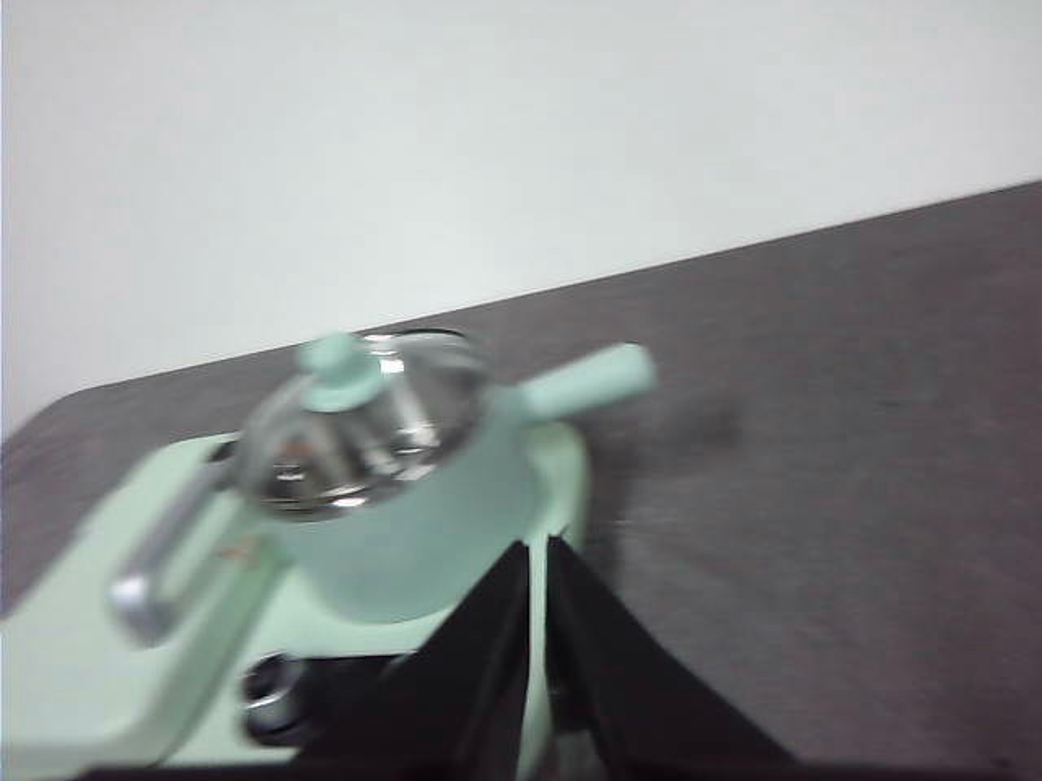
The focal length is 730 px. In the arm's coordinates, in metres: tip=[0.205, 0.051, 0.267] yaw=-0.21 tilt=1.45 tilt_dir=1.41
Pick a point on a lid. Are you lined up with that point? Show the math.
Lid: pixel (378, 407)
Spot straight below the gripper: below the image
Gap right in the image ≈ -0.117 m
Gap up in the image ≈ 0.242 m
Image right, in the arm's axes = (cos(yaw), sin(yaw)) = (cos(-0.21), sin(-0.21)) = (0.978, -0.208)
Image up, in the arm's axes = (-sin(yaw), cos(yaw)) = (0.208, 0.978)
Move = gap right * image right + gap up * image up = -0.117 * (0.978, -0.208) + 0.242 * (0.208, 0.978) = (-0.064, 0.261) m
Target = tip + move = (0.205, 0.051) + (-0.064, 0.261) = (0.141, 0.312) m
Length of the move = sqrt((-0.064)^2 + 0.261^2) = 0.269 m
Lined up (within 0.02 m)? 0.269 >= 0.02, so no
